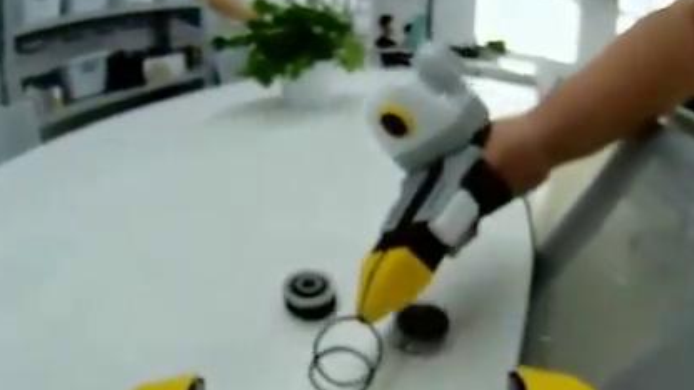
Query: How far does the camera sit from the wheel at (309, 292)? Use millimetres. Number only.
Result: 270
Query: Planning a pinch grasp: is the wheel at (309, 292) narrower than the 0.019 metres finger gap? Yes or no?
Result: No.
